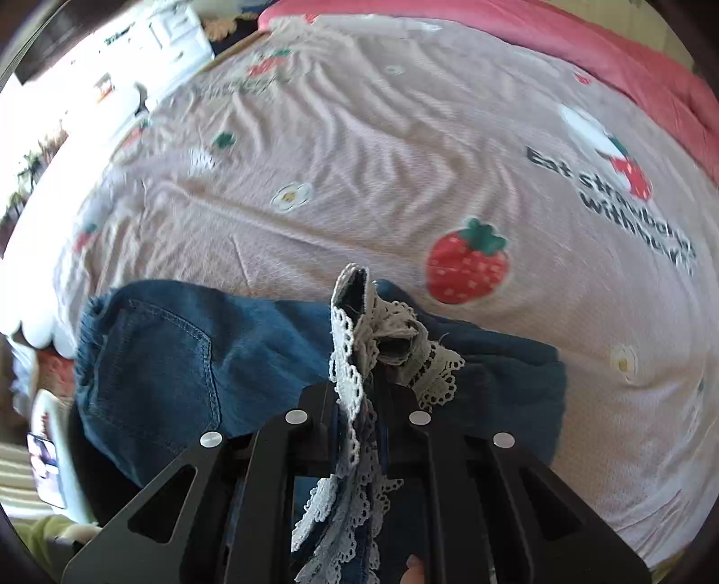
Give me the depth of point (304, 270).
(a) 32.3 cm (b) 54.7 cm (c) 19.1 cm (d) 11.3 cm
c
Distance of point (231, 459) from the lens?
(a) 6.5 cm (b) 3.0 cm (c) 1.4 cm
a
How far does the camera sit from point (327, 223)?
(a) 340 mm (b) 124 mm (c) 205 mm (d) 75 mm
c
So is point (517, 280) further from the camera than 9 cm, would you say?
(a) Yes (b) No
a
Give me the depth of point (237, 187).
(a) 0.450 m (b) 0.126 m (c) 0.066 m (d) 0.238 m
d
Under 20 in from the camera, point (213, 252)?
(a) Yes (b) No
a
